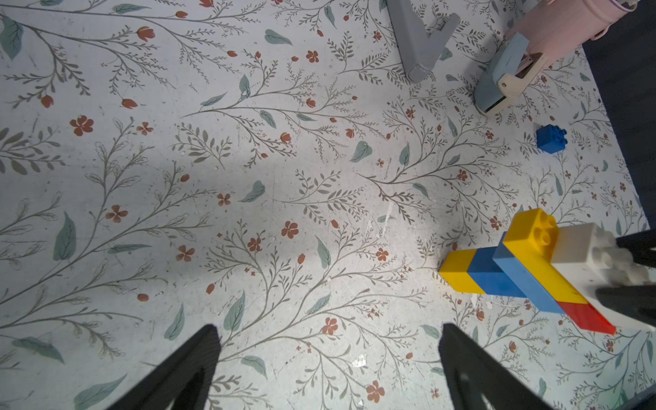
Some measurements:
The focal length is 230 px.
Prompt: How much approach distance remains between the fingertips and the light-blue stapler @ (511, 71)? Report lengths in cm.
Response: 31.7 cm

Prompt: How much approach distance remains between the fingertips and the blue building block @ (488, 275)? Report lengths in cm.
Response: 10.4 cm

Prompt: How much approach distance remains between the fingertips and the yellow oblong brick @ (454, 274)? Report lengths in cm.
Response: 13.1 cm

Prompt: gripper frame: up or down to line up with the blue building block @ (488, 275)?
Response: down

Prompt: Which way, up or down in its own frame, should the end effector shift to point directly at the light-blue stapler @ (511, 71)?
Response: up

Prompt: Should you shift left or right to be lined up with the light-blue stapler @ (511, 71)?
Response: right

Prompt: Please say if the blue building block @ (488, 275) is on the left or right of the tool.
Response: right

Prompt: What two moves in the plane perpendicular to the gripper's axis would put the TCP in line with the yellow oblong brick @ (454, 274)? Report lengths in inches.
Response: 5.5 in to the right and 3.5 in down

